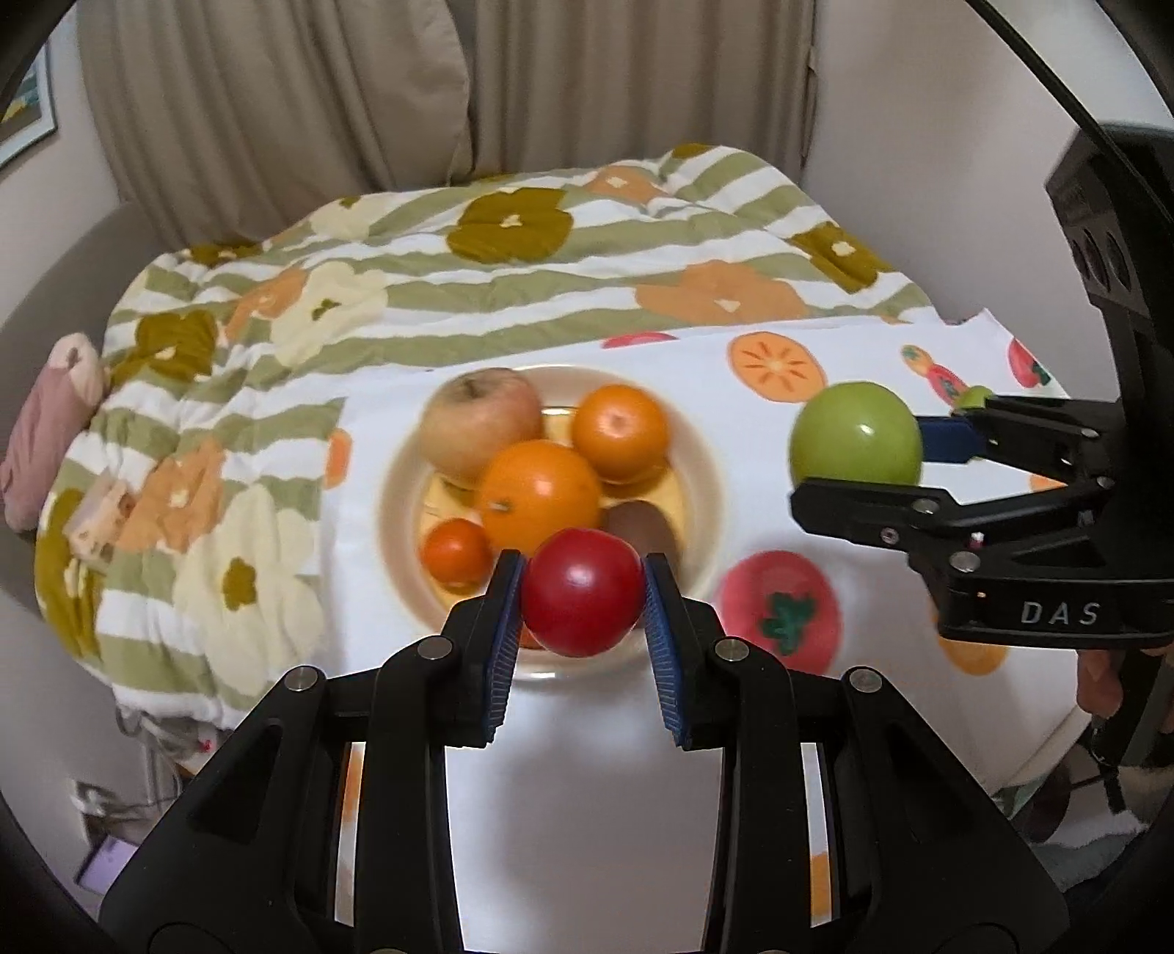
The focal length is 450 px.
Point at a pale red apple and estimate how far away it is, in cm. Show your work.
Position in the image: (478, 412)
Edge pixels: (426, 459), (530, 383)
Size in the image = sqrt((530 - 426)^2 + (459 - 383)^2) = 129 px
True size ≈ 6.9 cm
Distance = focal length * true size / size in the image = 450 * 6.9 / 129 = 24.1 cm
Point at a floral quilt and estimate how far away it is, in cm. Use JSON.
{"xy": [234, 352], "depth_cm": 64.9}
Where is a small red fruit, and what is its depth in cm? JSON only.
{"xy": [585, 577], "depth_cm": 10.2}
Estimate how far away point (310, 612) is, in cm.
42.8
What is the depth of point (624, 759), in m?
0.181
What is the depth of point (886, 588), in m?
0.224
